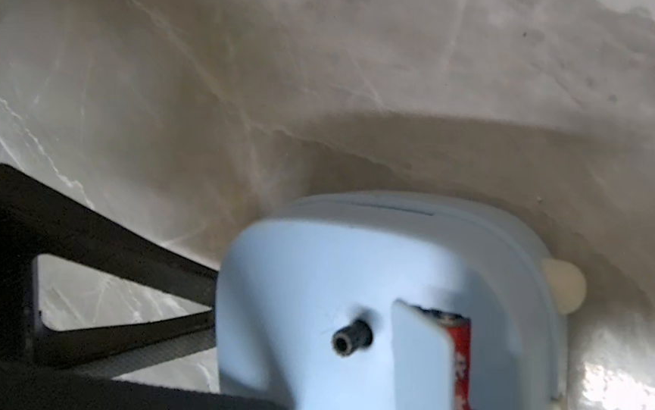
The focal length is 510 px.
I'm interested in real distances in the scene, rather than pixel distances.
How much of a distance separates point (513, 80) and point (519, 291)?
5.4 cm

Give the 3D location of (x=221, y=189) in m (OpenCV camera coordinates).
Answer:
(-0.035, -0.005, 0.199)

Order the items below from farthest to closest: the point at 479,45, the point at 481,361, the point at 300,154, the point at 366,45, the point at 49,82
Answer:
the point at 49,82 → the point at 300,154 → the point at 366,45 → the point at 479,45 → the point at 481,361

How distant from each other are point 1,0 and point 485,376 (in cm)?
10.3

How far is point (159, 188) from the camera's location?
0.720 feet

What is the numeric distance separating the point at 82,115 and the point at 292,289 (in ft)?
0.486

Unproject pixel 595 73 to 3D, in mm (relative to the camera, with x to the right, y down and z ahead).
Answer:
(66, -31, 115)

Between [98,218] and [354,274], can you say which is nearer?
[354,274]

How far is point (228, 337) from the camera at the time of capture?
0.491 feet

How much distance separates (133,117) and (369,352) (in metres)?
0.144

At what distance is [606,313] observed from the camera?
12.1cm

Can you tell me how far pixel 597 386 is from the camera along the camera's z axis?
12.5cm

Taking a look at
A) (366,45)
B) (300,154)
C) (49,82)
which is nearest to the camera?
(366,45)

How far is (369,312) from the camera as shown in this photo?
0.391 feet

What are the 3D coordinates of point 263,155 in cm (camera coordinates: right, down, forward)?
(-2.0, -1.6, 18.5)

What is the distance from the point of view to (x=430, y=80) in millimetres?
143

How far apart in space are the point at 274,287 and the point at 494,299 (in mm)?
58

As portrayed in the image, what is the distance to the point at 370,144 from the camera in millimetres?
158

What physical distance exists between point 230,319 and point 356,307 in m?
0.042

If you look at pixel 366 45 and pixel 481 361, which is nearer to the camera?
pixel 481 361

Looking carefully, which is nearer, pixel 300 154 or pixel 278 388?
pixel 278 388

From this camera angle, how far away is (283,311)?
0.136 metres

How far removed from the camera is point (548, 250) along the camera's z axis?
0.128 metres
